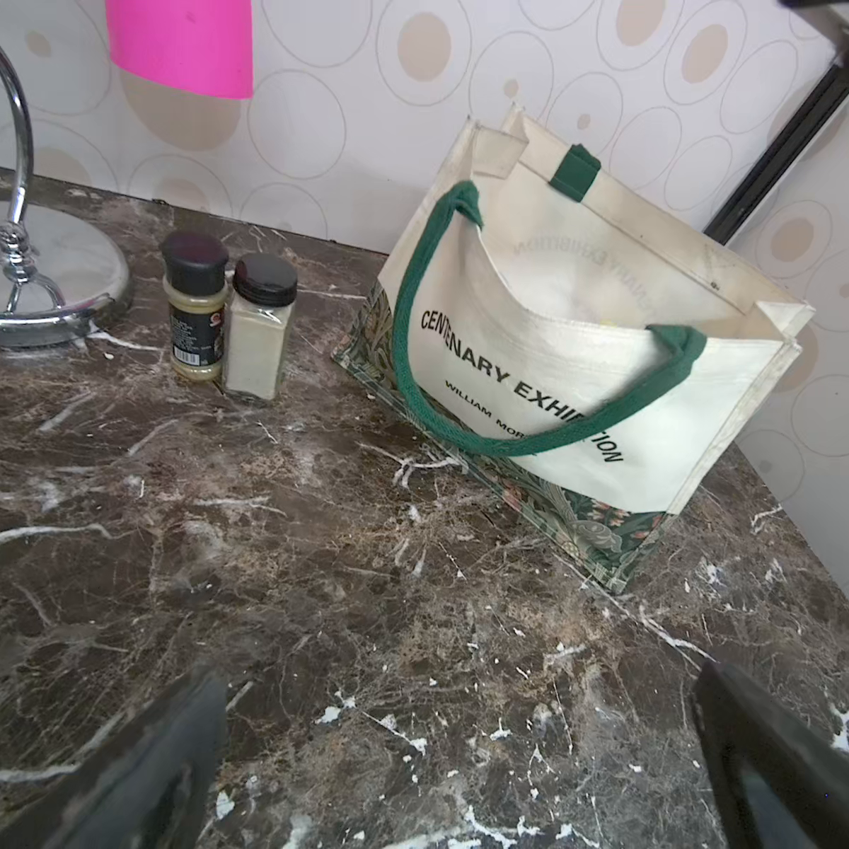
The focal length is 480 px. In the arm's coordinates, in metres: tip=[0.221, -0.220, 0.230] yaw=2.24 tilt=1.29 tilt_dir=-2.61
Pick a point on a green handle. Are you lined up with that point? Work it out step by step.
Green handle: pixel (683, 340)
Where the gripper would land if it went straight down: (277, 840)
Offset right in the image ≈ 0.135 m
Offset up in the image ≈ 0.183 m
Image right, in the arm's axes = (cos(yaw), sin(yaw)) = (cos(2.24), sin(2.24)) = (-0.620, 0.784)
Image up, in the arm's axes = (-sin(yaw), cos(yaw)) = (-0.784, -0.620)
Move = offset right · image right + offset up · image up = 0.135 · (-0.620, 0.784) + 0.183 · (-0.784, -0.620) = (-0.227, -0.008) m
Goal = tip + move = (0.221, -0.220) + (-0.227, -0.008) = (-0.006, -0.228) m
Distance to move = √((-0.227)² + (-0.008)²) = 0.227 m
Lined up (within 0.02 m)? 0.227 ≥ 0.02, so no
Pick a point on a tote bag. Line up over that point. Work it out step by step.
Tote bag: pixel (579, 343)
Where the gripper would land if it went straight down: (277, 840)
Offset right in the image ≈ 0.084 m
Offset up in the image ≈ 0.186 m
Image right, in the arm's axes = (cos(yaw), sin(yaw)) = (cos(2.24), sin(2.24)) = (-0.620, 0.784)
Image up, in the arm's axes = (-sin(yaw), cos(yaw)) = (-0.784, -0.620)
Move = offset right · image right + offset up · image up = 0.084 · (-0.620, 0.784) + 0.186 · (-0.784, -0.620) = (-0.198, -0.049) m
Goal = tip + move = (0.221, -0.220) + (-0.198, -0.049) = (0.023, -0.269) m
Distance to move = √((-0.198)² + (-0.049)²) = 0.204 m
Lined up already (within 0.02 m)? 0.204 ≥ 0.02, so no
